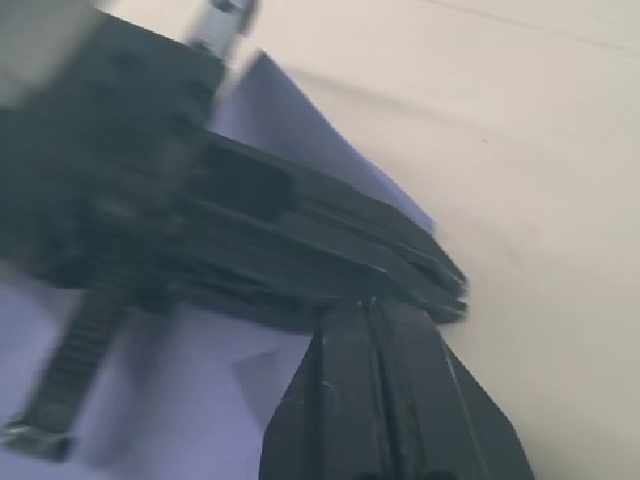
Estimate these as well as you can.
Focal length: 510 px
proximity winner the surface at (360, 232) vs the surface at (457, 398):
surface at (457, 398)
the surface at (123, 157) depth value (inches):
4
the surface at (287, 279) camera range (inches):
4
